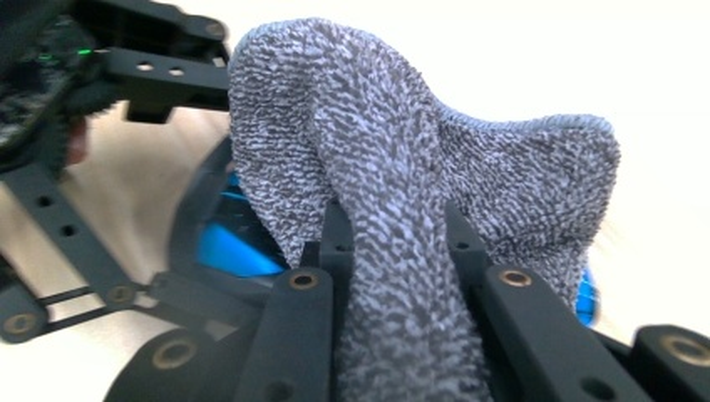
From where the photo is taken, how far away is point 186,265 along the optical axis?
12.5 centimetres

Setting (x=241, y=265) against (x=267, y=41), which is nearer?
(x=267, y=41)

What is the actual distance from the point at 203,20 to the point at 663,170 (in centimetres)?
20.5

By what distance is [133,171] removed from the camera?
0.608 ft

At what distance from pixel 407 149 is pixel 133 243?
145 millimetres

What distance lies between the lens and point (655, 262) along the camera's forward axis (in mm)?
142

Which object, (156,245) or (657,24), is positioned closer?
(156,245)

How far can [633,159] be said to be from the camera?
16.3cm

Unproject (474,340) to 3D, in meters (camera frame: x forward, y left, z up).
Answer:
(0.063, -0.021, -0.025)

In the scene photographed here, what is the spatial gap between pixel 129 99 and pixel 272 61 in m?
0.077

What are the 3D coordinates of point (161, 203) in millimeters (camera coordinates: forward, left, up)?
(175, 93, -1)

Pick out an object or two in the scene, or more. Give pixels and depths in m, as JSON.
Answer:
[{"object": "grey cloth", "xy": [402, 193], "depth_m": 0.078}]

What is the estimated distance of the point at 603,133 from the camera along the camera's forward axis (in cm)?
9.6

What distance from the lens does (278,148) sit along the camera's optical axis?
0.098 m

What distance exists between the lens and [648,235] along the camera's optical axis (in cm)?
14.7

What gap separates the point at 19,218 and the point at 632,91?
31.0 centimetres

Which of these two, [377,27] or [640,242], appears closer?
[640,242]

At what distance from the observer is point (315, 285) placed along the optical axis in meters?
0.068
